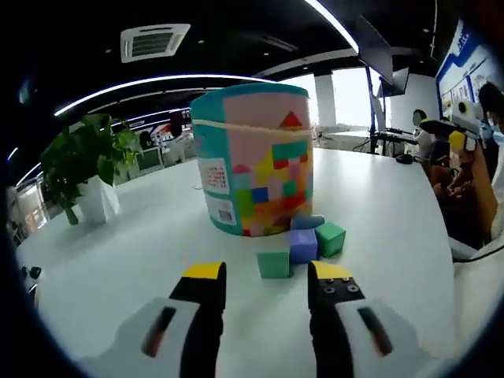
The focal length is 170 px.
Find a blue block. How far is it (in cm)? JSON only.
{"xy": [303, 243], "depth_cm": 16.6}
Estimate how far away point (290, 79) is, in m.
4.601
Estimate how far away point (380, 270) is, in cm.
13.8
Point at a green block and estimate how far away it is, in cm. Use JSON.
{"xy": [329, 234], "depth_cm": 17.4}
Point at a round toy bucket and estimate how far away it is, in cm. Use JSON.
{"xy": [253, 133], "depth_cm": 17.9}
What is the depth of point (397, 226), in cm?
19.9
